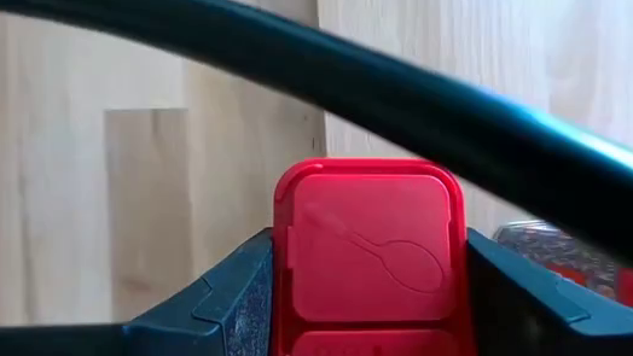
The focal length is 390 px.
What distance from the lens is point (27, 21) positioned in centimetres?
21.6

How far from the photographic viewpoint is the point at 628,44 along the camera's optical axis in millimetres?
216

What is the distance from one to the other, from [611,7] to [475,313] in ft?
0.74

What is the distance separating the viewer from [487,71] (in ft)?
0.67

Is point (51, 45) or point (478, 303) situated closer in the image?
point (478, 303)

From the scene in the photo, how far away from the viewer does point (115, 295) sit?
21.8cm

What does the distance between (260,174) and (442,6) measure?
136mm

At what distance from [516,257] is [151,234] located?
0.20 metres

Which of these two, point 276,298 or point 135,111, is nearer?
point 276,298

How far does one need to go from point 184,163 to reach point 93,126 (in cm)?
5.2

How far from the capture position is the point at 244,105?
23.1 cm

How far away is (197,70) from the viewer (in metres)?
0.23

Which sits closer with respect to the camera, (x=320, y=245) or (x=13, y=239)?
(x=320, y=245)

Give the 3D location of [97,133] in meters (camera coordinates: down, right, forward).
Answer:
(-0.025, -0.121, 0.219)

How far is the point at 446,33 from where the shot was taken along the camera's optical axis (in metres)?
0.20

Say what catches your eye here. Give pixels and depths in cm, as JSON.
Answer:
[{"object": "red tin", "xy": [371, 272], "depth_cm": 8.9}]

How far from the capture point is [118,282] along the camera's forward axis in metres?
0.22

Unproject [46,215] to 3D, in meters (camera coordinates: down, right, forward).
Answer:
(0.020, -0.146, 0.215)
